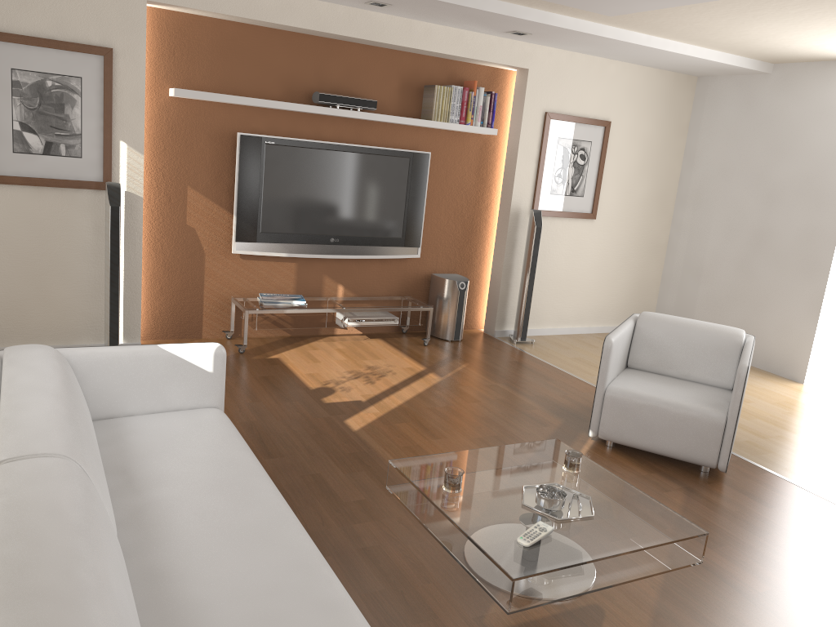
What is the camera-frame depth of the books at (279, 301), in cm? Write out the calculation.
Edges: (258, 300), (305, 300)
Physical size across the view ≈ 35.9 cm
Apparent size = 305 - 258 = 47 px
Focal length ≈ 720 px
Depth = focal length · physical size / apparent size = 720 · 35.9 / 47 = 550.0 cm
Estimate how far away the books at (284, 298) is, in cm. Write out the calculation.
Edges: (258, 298), (305, 300)
Physical size across the view ≈ 35.9 cm
Apparent size = √((305 - 258)² + (300 - 298)²) = 47 px
Depth = focal length · physical size / apparent size = 720 · 35.9 / 47 = 550.0 cm
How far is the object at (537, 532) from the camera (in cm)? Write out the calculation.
Edges: (519, 545), (549, 523)
Physical size across the view ≈ 12.6 cm
Apparent size = √((549 - 519)² + (545 - 523)²) = 37 px
Depth = focal length · physical size / apparent size = 720 · 12.6 / 37 = 245.2 cm
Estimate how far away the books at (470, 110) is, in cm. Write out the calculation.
Edges: (472, 91), (468, 125)
Physical size across the view ≈ 28.2 cm
Apparent size = √((472 - 468)² + (125 - 91)²) = 34 px
Depth = focal length · physical size / apparent size = 720 · 28.2 / 34 = 597.2 cm
